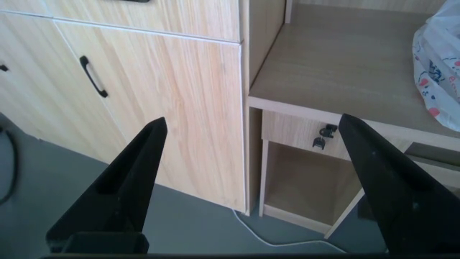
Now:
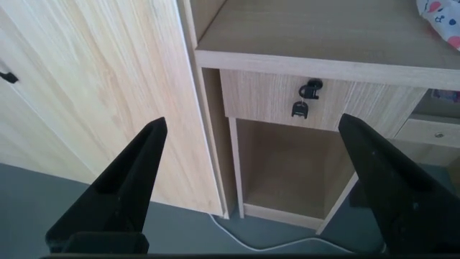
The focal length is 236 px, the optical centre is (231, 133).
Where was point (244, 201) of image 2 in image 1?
[265, 203]
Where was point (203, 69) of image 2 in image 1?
[250, 107]
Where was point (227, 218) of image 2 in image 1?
[248, 215]
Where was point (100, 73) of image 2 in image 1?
[173, 100]
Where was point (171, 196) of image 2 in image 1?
[204, 192]
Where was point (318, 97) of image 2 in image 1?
[332, 137]
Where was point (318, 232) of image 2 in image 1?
[326, 236]
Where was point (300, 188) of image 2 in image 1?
[313, 197]
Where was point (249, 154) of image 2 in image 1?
[273, 164]
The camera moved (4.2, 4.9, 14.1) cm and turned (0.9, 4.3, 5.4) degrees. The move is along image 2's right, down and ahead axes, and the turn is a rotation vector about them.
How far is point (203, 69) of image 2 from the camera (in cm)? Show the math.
Same point in image 1: (250, 107)
Lens distortion: small
Corrected for the turn = (250, 107) rotated by (-0.9, -4.3, -5.4) degrees = (230, 110)
Shift in y = 110 - 69 = 41 px
Pixels from centre = 110 - 133 = -23 px
Depth = (focal length * move down - pixels from centre * move ahead) / shift = (236 * 4.9 - (-23) * 14.1) / 41 = (1156.4 - (-324.3)) / 41 = 1480.7 / 41 = 36.1 cm
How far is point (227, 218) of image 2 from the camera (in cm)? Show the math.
Same point in image 1: (248, 215)
Lens distortion: small
Corrected for the turn = (248, 215) rotated by (-0.9, -4.3, -5.4) degrees = (238, 218)
Shift in x = 238 - 227 = 11 px
Pixels from centre = 238 - 231 = 7 px
Depth = (focal length * move right - pixels from centre * move ahead) / shift = (236 * 4.2 - 7 * 14.1) / 11 = (991.2 - 98.7) / 11 = 892.5 / 11 = 81.1 cm
